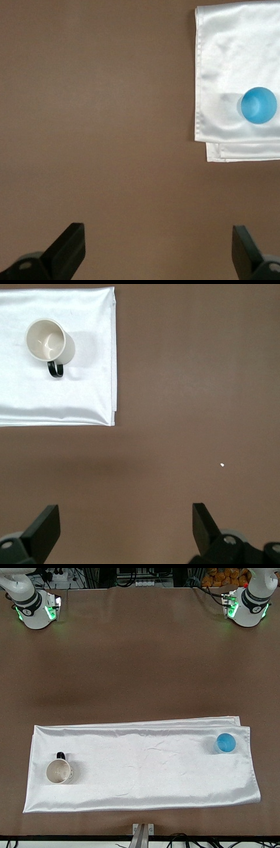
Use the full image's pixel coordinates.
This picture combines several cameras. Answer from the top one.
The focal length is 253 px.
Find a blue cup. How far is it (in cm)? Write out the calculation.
Position in the image: (258, 104)
Endpoints: (240, 105), (276, 105)
Apparent size = 276 − 240 = 36 px
True size ≈ 7.2 cm
Distance from the camera = focal length × true size ÷ apparent size = 253 × 7.2 ÷ 36 = 50.6 cm
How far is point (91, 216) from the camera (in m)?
0.632
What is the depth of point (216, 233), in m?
0.629
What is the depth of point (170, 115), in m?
0.601
